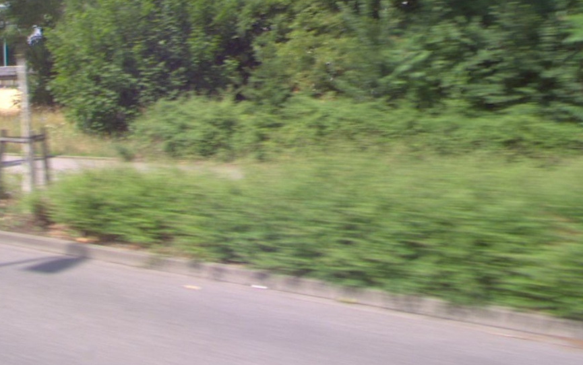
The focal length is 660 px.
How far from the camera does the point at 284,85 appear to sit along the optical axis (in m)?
13.9

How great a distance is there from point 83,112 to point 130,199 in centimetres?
1232

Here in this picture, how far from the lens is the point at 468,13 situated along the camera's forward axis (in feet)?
44.4

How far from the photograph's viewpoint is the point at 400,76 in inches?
497

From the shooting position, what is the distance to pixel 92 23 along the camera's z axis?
1917 cm

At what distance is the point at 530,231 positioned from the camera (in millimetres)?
5118

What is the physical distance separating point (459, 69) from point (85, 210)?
7.21 meters

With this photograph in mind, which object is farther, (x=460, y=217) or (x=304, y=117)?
(x=304, y=117)

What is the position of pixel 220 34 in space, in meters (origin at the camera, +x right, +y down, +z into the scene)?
(-2.56, -5.07, 23.16)

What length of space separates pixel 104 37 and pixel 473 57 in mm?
10470

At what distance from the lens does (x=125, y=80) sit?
18356 mm

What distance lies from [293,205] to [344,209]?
1.72ft

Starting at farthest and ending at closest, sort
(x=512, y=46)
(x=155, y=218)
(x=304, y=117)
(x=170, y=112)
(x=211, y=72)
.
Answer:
(x=211, y=72) → (x=170, y=112) → (x=304, y=117) → (x=512, y=46) → (x=155, y=218)

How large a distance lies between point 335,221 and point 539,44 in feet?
25.0

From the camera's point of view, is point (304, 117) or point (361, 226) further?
point (304, 117)

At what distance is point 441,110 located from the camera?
1164cm

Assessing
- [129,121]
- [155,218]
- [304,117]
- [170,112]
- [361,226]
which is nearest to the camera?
[361,226]

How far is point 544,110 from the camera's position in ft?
36.2

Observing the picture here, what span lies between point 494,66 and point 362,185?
328 inches

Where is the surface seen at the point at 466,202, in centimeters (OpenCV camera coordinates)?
(129, 13, 530)

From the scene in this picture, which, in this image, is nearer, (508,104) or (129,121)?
(508,104)

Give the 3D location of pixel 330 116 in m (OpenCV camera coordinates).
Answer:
(0.69, -1.19, 12.60)

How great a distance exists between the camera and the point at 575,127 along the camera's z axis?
11.0 meters
